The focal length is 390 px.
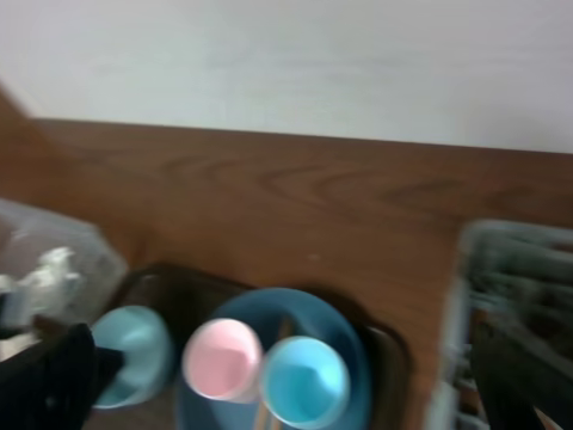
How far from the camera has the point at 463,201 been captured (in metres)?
0.52

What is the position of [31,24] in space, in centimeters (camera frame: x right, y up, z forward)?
(-45.3, 33.9, 66.6)

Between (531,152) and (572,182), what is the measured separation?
64 millimetres

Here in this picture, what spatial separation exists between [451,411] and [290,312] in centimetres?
20.7

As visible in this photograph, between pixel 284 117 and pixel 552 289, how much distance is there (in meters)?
0.44

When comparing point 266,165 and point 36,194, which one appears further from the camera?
point 36,194

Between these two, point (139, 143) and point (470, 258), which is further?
point (139, 143)

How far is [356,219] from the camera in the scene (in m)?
0.54

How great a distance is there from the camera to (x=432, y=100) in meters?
0.52

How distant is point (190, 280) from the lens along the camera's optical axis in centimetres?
54.6

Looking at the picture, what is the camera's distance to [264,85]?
1.970 feet

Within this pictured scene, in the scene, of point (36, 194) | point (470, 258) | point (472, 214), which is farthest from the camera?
point (36, 194)

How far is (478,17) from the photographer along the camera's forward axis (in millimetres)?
415

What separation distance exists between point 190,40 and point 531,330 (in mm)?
572

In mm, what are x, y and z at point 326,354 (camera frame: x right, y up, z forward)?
(37, -129, 362)

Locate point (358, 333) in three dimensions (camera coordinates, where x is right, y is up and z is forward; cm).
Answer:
(8.2, -13.6, 44.5)

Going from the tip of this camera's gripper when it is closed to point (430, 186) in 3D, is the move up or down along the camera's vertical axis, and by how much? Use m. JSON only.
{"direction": "up", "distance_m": 0.073}

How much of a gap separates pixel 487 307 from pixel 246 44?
455mm

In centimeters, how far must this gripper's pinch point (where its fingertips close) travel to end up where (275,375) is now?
30.3

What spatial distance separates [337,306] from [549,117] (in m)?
0.35

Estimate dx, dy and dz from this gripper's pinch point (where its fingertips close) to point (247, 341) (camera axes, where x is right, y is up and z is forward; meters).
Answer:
(-0.036, -0.090, 0.288)

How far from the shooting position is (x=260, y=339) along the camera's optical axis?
0.47 m

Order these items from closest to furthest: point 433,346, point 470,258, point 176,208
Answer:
point 470,258
point 433,346
point 176,208

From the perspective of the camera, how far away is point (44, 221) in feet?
2.02

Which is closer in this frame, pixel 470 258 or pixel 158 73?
pixel 470 258

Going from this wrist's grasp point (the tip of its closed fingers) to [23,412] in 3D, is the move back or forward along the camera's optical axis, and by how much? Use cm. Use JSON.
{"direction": "back", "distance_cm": 2.6}

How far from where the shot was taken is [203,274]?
0.55m
